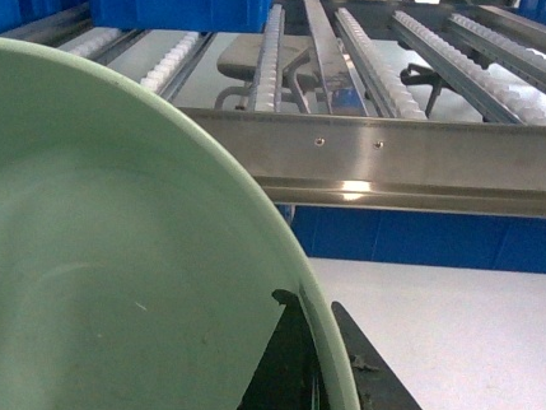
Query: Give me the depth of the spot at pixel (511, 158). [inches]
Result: Around 20.4 inches
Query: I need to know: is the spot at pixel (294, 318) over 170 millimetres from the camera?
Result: Nope
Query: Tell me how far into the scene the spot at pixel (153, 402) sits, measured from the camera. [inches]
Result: Around 4.5 inches
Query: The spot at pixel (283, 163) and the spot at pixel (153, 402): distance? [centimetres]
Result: Around 41.7 centimetres
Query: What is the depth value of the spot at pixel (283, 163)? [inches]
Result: Around 20.5 inches
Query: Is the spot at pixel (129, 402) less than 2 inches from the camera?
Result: Nope
